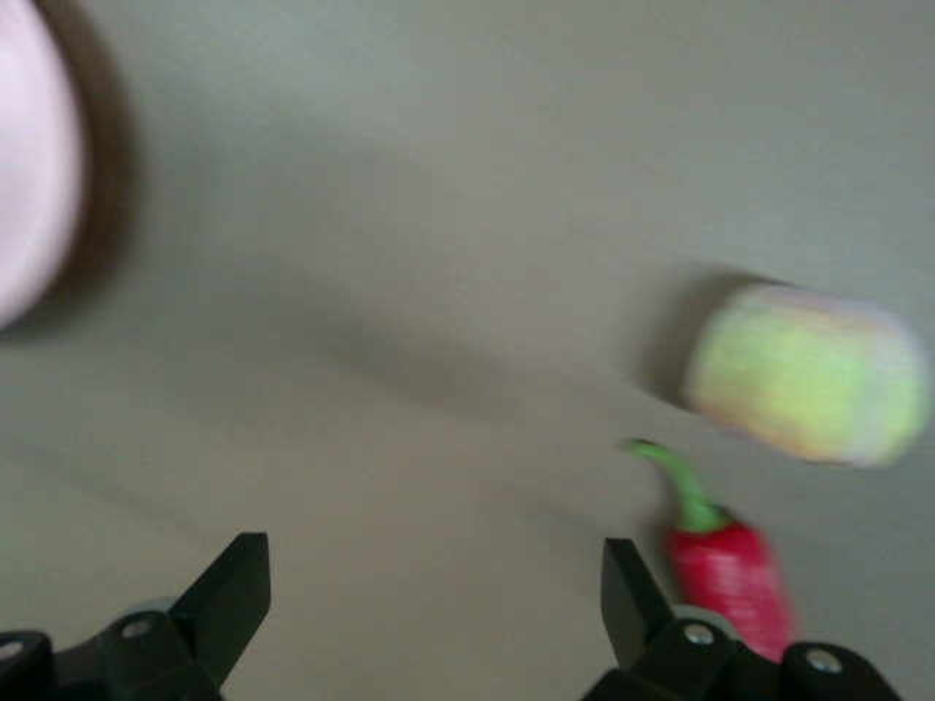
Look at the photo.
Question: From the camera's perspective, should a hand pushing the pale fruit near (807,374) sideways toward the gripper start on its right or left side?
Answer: Right.

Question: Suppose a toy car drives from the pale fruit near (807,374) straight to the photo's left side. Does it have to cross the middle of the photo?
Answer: Yes.

